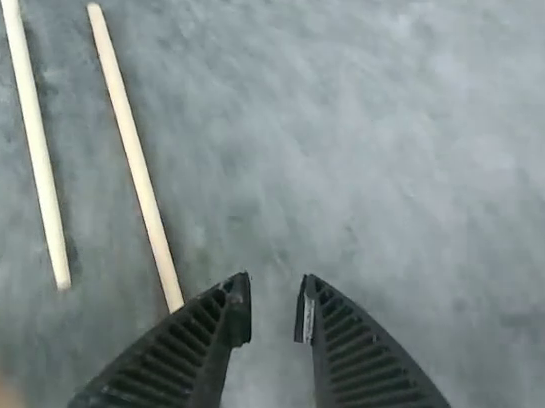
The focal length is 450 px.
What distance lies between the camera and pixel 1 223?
15.8 centimetres

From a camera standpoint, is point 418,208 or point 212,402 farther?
point 418,208

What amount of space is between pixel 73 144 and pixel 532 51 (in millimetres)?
175

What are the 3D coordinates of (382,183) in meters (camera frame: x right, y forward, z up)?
(0.040, 0.165, 0.008)

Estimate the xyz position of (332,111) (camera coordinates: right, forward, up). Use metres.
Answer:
(0.022, 0.168, 0.034)

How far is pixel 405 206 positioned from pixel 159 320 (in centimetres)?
9.6

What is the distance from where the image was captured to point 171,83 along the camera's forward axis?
16.7 cm

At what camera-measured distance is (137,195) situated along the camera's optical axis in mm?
160

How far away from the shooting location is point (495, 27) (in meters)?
0.174

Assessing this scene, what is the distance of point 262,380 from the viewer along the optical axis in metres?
0.154

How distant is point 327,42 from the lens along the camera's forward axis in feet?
0.562

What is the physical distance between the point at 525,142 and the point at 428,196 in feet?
0.142

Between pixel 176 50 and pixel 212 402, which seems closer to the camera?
pixel 212 402

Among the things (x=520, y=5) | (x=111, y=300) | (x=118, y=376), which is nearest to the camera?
(x=118, y=376)

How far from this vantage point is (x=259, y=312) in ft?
0.516

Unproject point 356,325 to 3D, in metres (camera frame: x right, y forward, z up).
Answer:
(0.020, 0.105, -0.029)

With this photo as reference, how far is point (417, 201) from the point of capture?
16.4cm

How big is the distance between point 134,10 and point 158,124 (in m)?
0.044

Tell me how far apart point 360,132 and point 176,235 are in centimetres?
7.7

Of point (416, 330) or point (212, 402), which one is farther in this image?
point (416, 330)

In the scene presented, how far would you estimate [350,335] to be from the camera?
0.337ft

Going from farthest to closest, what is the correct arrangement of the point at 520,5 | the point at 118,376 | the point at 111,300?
the point at 520,5 > the point at 111,300 > the point at 118,376

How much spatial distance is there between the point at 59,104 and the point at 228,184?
66 millimetres
